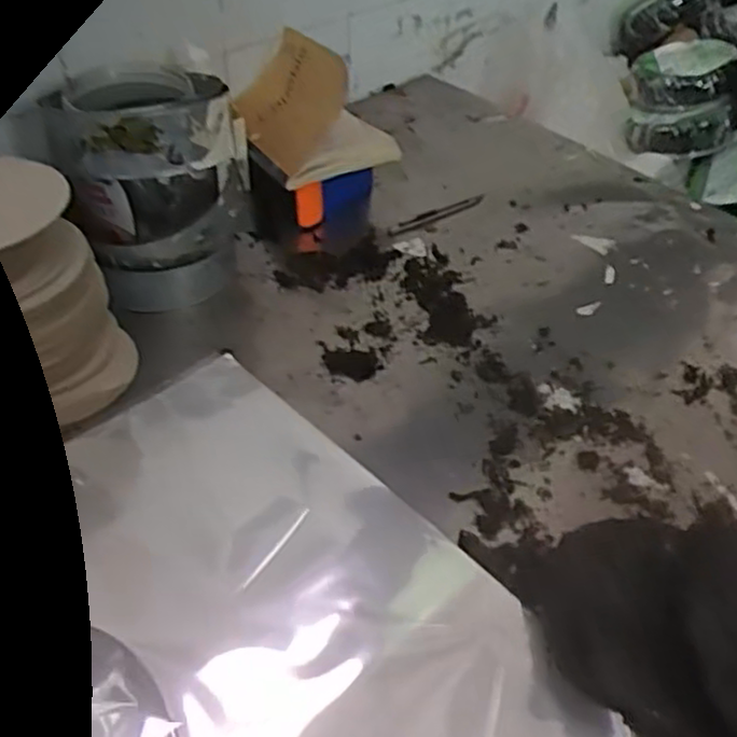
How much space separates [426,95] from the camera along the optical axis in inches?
45.53

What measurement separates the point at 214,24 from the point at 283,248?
0.283 metres

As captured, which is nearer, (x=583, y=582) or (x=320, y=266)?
(x=583, y=582)

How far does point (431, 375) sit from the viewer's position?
726mm

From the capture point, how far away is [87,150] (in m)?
0.671

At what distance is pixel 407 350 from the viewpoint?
74.7cm

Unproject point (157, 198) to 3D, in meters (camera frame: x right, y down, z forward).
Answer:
(-0.199, -0.161, 0.728)

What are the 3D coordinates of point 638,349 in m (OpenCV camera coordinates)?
(0.260, -0.018, 0.741)

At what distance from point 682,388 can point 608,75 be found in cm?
77.5

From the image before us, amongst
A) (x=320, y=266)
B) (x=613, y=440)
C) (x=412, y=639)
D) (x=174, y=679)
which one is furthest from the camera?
(x=320, y=266)

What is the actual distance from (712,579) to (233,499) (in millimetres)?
352

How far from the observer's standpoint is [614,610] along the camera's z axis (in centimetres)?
51.7

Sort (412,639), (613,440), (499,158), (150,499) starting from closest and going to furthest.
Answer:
(412,639)
(150,499)
(613,440)
(499,158)

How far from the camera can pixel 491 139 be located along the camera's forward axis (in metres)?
1.073

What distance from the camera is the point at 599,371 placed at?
2.381 ft

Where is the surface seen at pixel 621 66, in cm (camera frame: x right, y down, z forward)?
(42.3, -50.6, 129.0)

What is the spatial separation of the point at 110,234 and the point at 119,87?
0.137 m

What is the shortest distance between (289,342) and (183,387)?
112 mm

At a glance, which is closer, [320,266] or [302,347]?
[302,347]

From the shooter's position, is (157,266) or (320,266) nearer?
(157,266)

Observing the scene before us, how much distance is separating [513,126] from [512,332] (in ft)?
1.487

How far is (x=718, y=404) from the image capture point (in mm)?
696

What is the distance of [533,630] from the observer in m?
0.528
